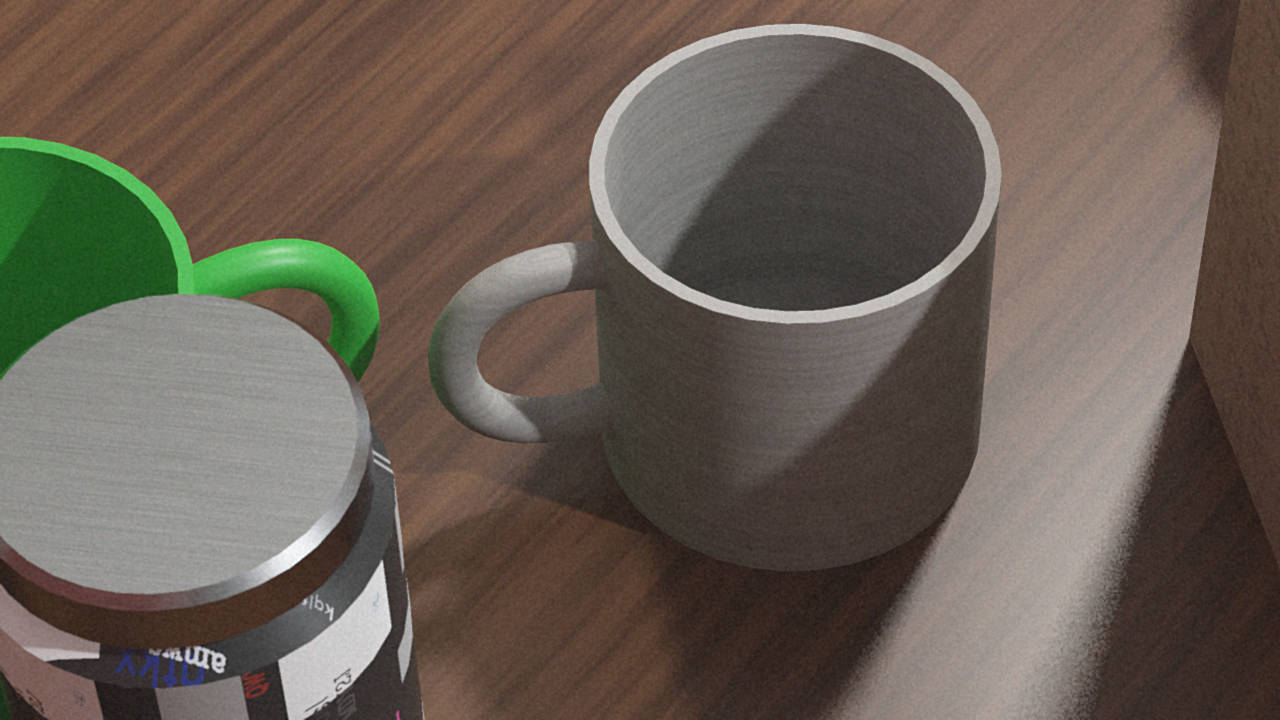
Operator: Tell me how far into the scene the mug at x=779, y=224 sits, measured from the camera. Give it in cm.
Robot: 75.1
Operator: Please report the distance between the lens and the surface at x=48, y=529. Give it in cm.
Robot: 57.6
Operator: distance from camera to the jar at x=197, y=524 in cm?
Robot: 57.6
